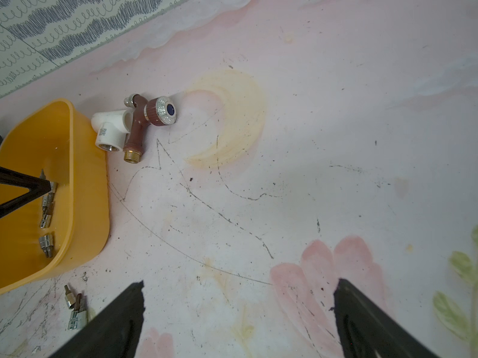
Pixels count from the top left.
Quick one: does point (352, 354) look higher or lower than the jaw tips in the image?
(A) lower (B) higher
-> (A)
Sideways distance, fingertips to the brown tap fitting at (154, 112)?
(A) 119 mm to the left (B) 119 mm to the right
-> (A)
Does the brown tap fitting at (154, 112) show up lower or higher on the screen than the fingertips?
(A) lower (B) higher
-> (B)
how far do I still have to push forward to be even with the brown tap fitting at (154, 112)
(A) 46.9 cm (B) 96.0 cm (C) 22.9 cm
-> (C)
